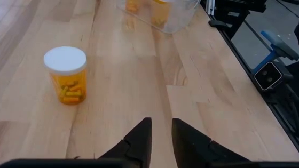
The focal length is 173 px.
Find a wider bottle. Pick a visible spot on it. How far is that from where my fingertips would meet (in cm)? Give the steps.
Where the fingertips would meet: at (164, 127), depth ~ 11.0 cm
Wider bottle: at (67, 75), depth ~ 19.3 cm
Forward = object depth - fingertip depth = 19.3 - 11.0 = 8.3 cm
Right of the fingertips ~ -10.1 cm
Down from the fingertips ~ -4.5 cm
Distance = sqrt(forward**2 + right**2 + down**2) = sqrt(8.3**2 + (-10.1)**2 + (-4.5)**2) = 13.8 cm
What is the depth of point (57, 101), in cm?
23.4
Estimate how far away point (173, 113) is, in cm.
26.3
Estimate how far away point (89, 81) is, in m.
0.268
